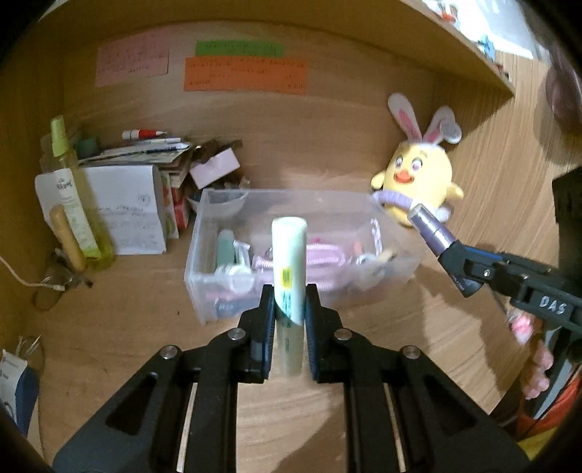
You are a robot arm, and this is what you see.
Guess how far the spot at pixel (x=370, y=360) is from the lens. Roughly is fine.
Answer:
64 millimeters
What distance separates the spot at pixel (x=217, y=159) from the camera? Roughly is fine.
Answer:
304 millimeters
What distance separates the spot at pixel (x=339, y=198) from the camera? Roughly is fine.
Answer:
341 millimeters
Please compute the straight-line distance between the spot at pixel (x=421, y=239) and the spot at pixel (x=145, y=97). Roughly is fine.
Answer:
574 millimeters
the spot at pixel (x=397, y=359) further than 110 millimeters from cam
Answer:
no
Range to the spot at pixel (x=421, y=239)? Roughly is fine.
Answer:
397 millimeters
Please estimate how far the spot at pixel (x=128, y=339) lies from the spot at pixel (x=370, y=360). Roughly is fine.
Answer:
239 millimeters
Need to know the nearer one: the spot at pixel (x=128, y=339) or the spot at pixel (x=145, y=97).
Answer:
the spot at pixel (x=128, y=339)
